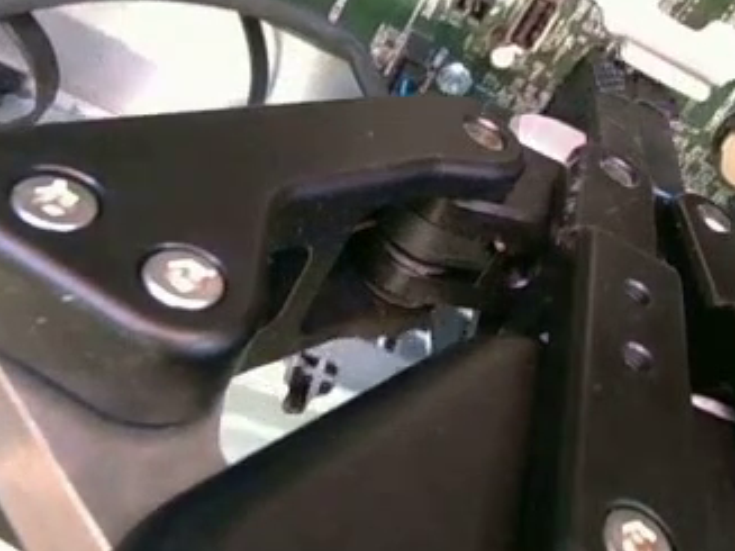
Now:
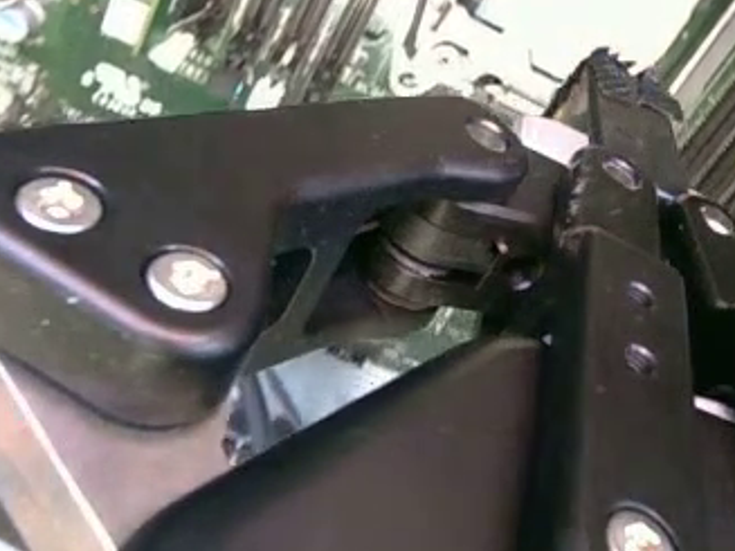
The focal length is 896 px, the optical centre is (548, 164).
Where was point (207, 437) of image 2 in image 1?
on the gripper
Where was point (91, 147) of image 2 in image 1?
on the gripper
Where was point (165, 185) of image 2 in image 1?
on the gripper
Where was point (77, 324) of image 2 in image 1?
on the gripper
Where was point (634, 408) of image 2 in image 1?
on the gripper
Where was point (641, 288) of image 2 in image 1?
on the gripper
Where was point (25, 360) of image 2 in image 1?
on the gripper
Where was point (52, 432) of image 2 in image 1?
on the gripper
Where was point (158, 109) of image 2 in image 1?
out of view
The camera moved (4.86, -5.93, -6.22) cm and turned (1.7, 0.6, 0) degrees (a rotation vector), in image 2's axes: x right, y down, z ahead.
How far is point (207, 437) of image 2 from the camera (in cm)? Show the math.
In image 1: it moves with the camera, so can't triangulate
Estimated depth ≈ 7.0 cm
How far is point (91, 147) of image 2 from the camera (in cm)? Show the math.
In image 1: it moves with the camera, so can't triangulate
Estimated depth ≈ 7.6 cm
